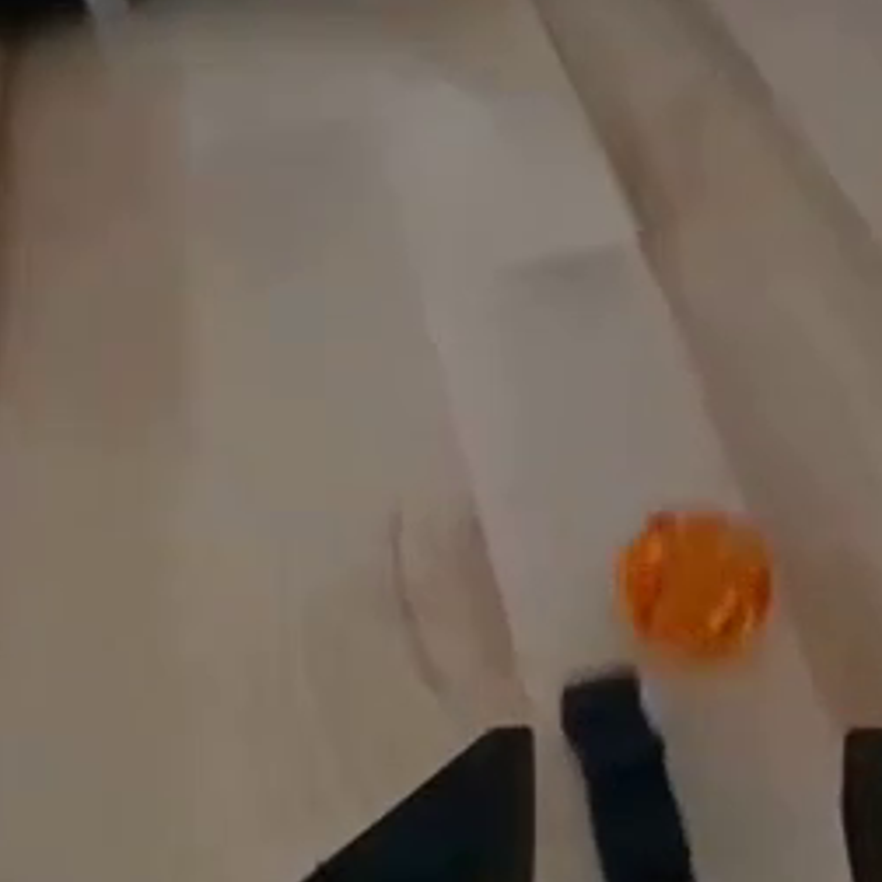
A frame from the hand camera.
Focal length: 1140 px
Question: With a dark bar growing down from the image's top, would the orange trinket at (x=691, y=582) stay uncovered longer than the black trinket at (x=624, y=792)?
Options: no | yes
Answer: no

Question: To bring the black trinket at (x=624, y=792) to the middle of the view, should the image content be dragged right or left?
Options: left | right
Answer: left

